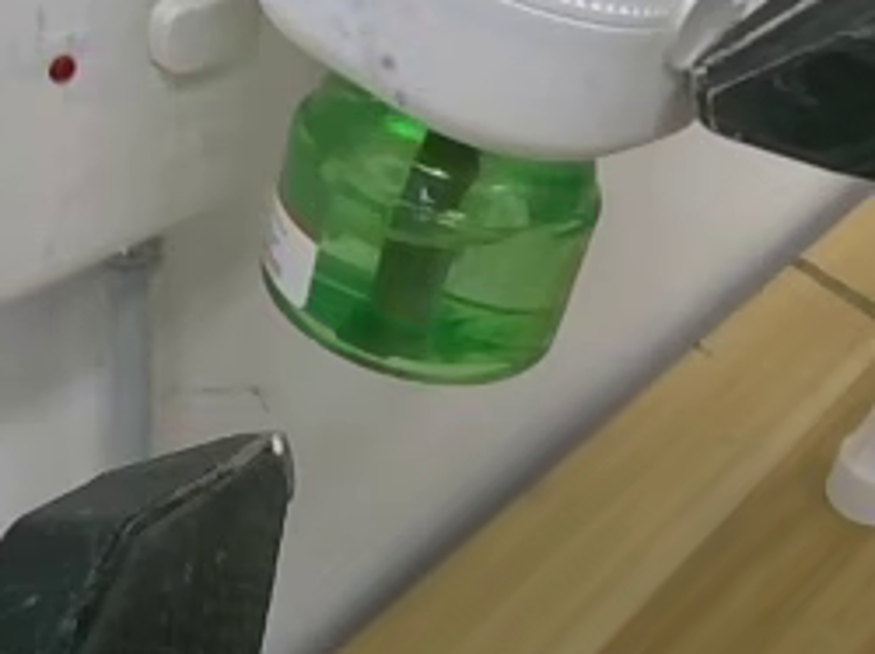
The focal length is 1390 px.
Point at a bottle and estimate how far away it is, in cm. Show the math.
Position in the image: (421, 253)
Edges: (279, 195), (566, 296)
Apparent size = sqrt((566 - 279)^2 + (296 - 195)^2) = 304 px
True size ≈ 4.0 cm
Distance = focal length * true size / apparent size = 1390 * 4.0 / 304 = 18.3 cm
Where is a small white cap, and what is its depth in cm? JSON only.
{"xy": [873, 480], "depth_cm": 43.1}
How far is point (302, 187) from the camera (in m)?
0.173
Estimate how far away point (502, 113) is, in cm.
15.2
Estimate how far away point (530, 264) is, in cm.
18.2
